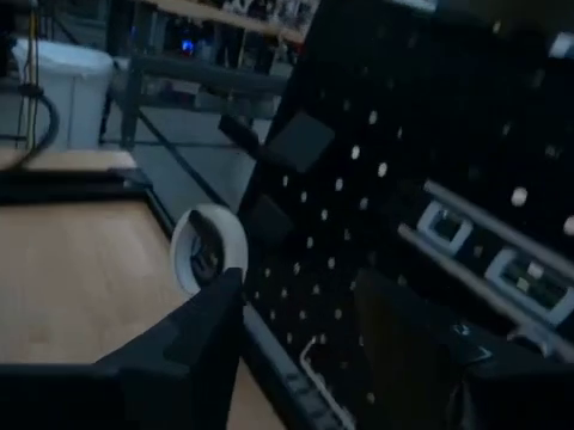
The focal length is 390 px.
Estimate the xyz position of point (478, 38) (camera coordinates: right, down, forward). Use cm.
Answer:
(12.9, -11.9, 27.2)

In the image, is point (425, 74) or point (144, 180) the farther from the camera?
point (144, 180)

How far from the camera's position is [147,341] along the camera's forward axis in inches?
2.54

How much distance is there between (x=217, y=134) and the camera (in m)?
3.276

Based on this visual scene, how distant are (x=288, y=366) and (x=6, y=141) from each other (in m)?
2.427

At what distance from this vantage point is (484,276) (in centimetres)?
24.4

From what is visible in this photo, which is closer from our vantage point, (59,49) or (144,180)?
(144,180)

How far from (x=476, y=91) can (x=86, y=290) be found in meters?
0.426

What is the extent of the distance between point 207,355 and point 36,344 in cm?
37.9

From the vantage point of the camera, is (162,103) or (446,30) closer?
(446,30)

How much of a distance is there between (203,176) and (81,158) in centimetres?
193.6

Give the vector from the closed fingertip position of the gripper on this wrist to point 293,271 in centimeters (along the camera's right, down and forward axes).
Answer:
(0.3, 3.8, 28.4)

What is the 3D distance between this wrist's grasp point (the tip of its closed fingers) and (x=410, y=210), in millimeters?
190

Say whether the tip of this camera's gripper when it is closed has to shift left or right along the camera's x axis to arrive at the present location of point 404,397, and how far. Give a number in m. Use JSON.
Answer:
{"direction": "right", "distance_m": 0.020}

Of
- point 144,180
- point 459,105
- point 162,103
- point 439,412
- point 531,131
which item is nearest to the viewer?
point 439,412

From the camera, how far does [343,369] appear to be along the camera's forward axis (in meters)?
0.345

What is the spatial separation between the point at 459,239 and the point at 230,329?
0.209m

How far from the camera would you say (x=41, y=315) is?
1.256 feet

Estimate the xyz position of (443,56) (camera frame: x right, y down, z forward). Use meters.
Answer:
(0.112, -0.114, 0.289)

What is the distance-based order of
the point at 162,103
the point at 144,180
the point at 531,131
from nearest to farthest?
the point at 531,131 < the point at 144,180 < the point at 162,103

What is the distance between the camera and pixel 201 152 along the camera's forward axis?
9.556 ft

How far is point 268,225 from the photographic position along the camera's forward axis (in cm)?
40.5

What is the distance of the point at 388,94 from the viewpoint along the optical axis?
12.59 inches

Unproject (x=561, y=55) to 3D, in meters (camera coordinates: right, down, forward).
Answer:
(0.160, -0.093, 0.238)

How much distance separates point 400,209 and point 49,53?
2121 mm

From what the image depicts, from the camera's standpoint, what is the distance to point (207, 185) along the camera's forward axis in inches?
97.44

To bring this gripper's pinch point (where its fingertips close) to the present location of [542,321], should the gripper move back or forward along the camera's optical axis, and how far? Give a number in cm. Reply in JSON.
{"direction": "forward", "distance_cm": 11.4}
